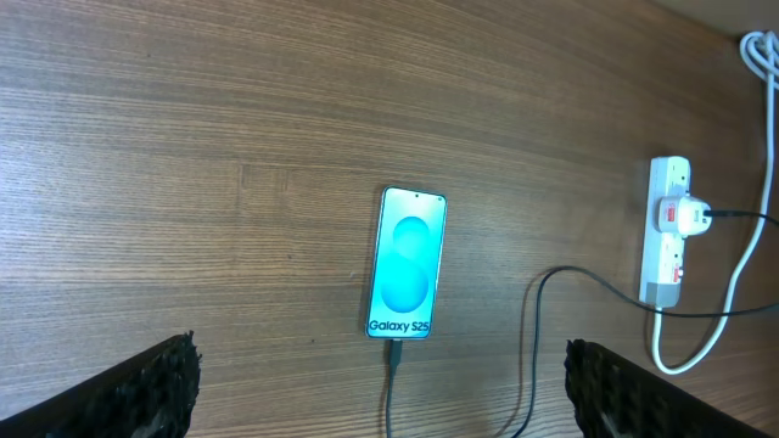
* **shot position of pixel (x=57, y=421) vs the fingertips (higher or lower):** lower
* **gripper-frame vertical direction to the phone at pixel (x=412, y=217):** down
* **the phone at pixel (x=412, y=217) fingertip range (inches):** 12
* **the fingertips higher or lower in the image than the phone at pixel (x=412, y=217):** lower
